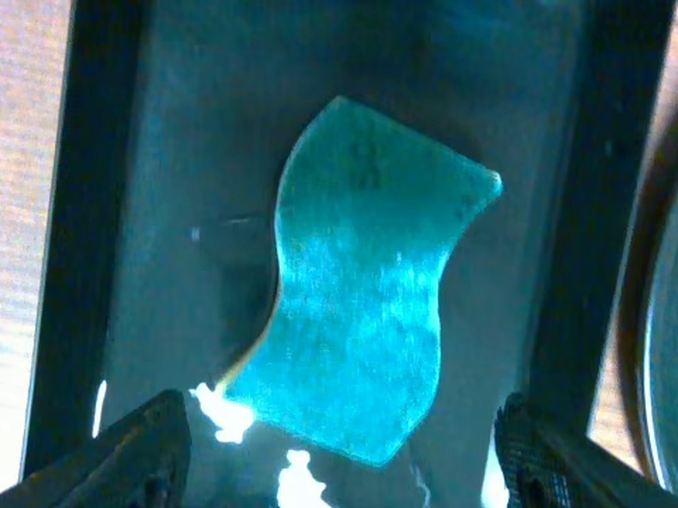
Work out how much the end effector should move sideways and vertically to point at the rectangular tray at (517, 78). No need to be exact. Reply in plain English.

In its own frame, the gripper should go toward the rectangular tray at (517, 78) by 71 mm to the right and 55 mm up.

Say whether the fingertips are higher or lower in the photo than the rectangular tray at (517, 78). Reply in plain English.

The fingertips are lower in the photo.

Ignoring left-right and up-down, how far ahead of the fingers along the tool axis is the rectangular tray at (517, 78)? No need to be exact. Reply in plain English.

Counting only the direction the gripper points, the rectangular tray at (517, 78) is ahead of the jaw tips by 127 mm.

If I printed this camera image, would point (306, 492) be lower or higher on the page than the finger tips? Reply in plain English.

In the camera image, point (306, 492) appears lower than the finger tips.

